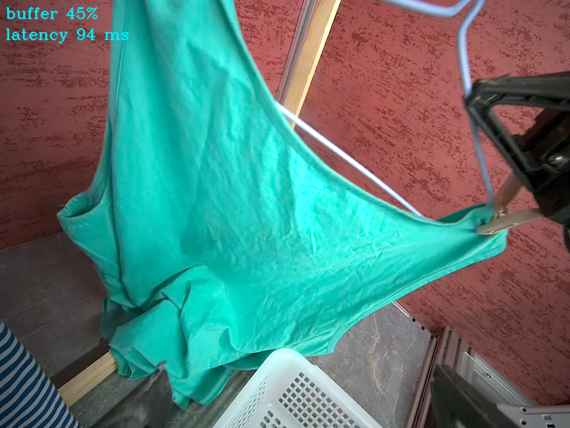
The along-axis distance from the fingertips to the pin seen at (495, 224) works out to 0.144 metres.
